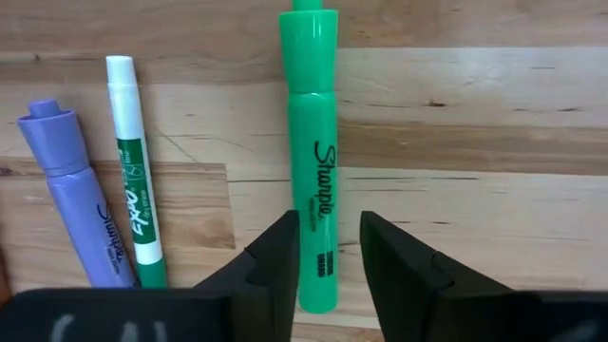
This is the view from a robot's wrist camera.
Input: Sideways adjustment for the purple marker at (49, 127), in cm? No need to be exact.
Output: Approximately 11cm left.
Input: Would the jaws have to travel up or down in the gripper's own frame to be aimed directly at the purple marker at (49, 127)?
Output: The gripper should go up.
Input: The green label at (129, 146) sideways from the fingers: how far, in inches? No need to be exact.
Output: Best guess: 3in left.
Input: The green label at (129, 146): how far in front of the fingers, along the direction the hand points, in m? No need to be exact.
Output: Estimated 0.02m.
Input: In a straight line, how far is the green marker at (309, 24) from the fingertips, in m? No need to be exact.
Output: Around 0.07m to the green marker at (309, 24).
